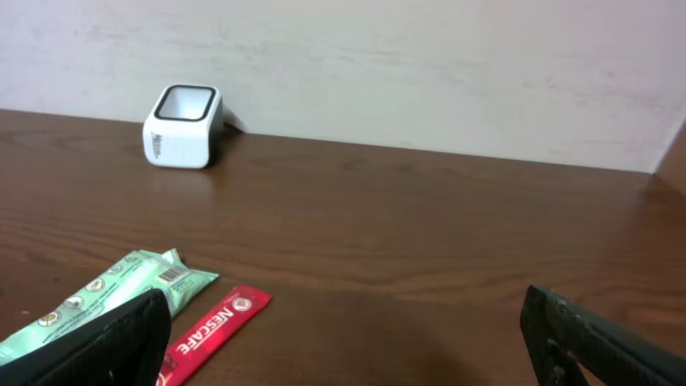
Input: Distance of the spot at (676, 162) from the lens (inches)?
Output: 21.9 in
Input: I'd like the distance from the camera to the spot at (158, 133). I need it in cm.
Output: 45.5 cm
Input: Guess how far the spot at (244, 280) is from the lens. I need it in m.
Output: 0.323 m
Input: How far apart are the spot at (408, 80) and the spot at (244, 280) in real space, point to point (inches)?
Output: 15.3 in
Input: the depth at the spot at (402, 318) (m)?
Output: 0.301 m
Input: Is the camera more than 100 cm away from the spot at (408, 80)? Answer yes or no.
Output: no
